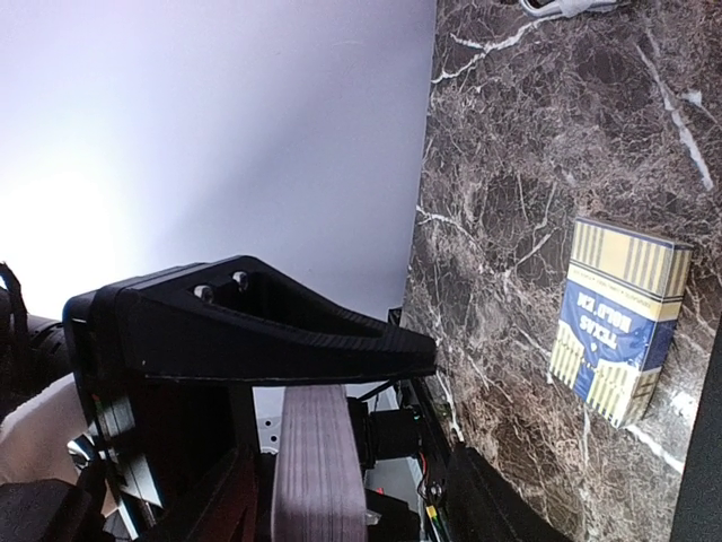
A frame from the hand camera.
For alignment with the blue-and-yellow cardboard card box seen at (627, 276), the direction of travel is right.
Depth-wise, along the approach, the blue-and-yellow cardboard card box lies in front of the fingers by 0.07 metres.
From the wrist cam's viewpoint, getting the tool on the blue-and-yellow cardboard card box means going up.
